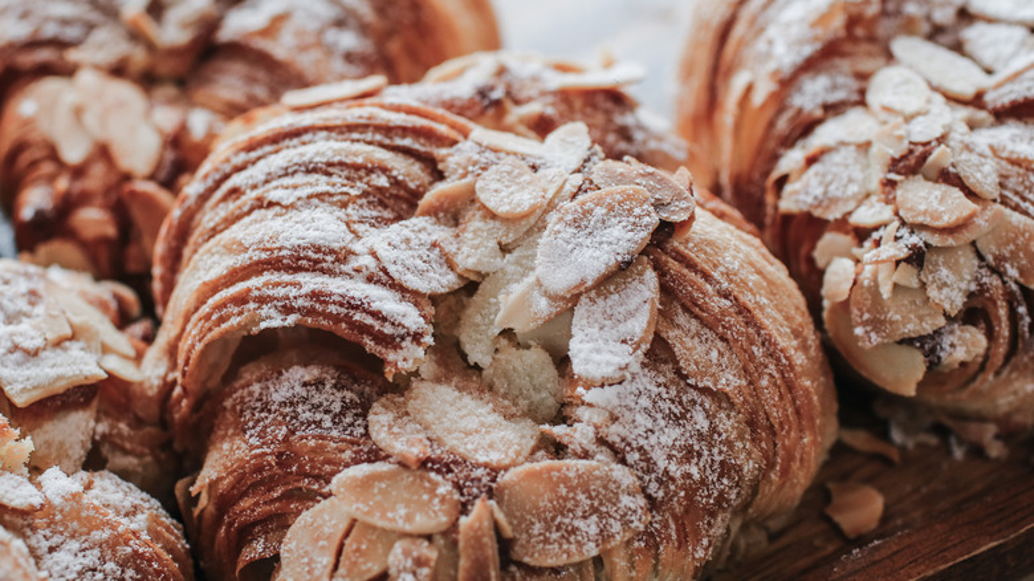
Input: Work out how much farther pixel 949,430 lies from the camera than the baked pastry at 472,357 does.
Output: 4.3 cm.
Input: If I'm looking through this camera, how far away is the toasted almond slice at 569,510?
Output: 19.0 cm.
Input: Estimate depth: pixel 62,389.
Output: 20.7 cm.
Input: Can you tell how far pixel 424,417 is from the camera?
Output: 19.8 cm.
